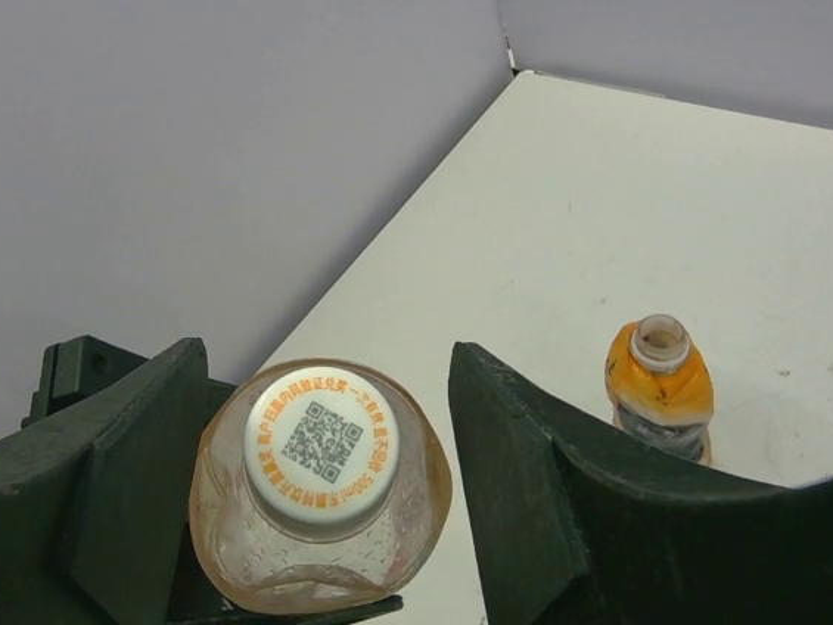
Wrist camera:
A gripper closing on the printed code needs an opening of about 0.4 in.
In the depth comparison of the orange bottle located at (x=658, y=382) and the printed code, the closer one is the printed code.
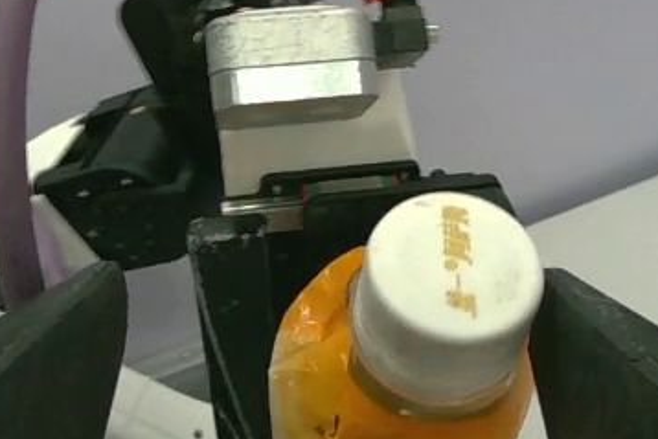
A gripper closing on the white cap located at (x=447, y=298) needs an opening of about 1.1 in.
